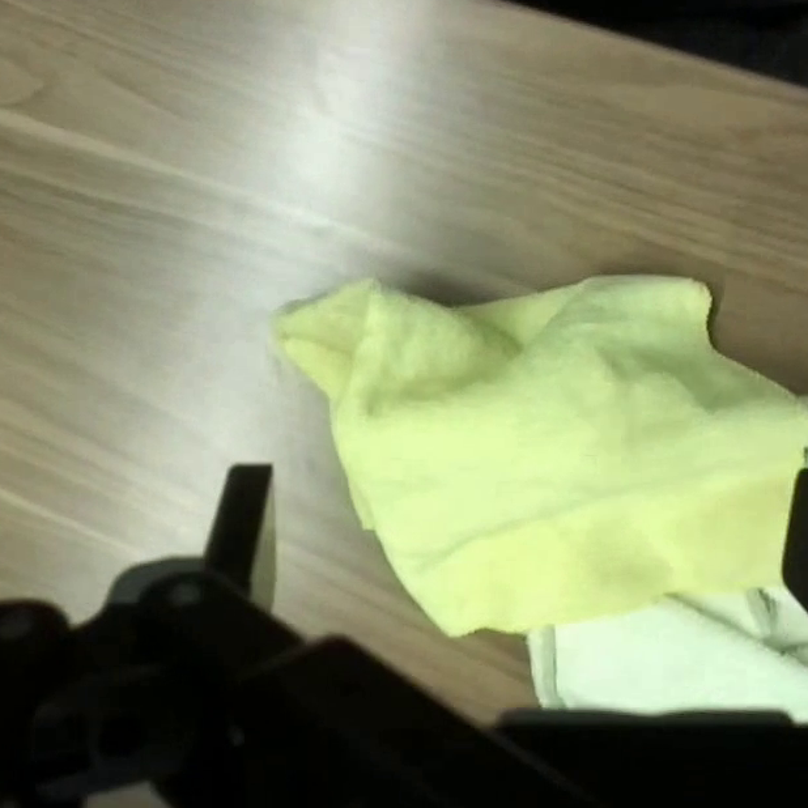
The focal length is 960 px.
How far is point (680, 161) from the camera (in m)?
0.384
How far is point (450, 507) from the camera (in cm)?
36.2
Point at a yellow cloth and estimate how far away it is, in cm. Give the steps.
Location: (573, 451)
Endpoints: (341, 459), (802, 452)
Apparent span = sqrt((802 - 341)^2 + (459 - 452)^2) = 461 px
Actual span ≈ 16.6 cm
Distance = focal length * actual span / apparent span = 960 * 16.6 / 461 = 34.6 cm
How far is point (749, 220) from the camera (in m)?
0.381
